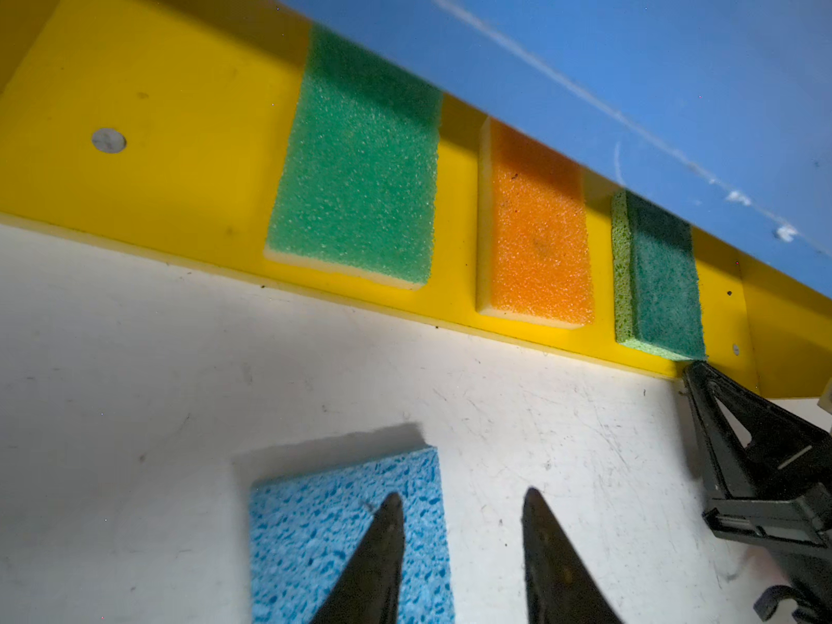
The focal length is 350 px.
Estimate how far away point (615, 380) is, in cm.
24.9
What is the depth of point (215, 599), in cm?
12.8
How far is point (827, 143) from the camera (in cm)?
11.7
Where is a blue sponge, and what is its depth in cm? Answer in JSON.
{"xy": [313, 512], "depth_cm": 13.5}
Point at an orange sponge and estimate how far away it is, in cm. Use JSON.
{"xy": [534, 276], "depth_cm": 19.2}
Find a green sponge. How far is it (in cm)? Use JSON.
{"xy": [351, 222], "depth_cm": 15.2}
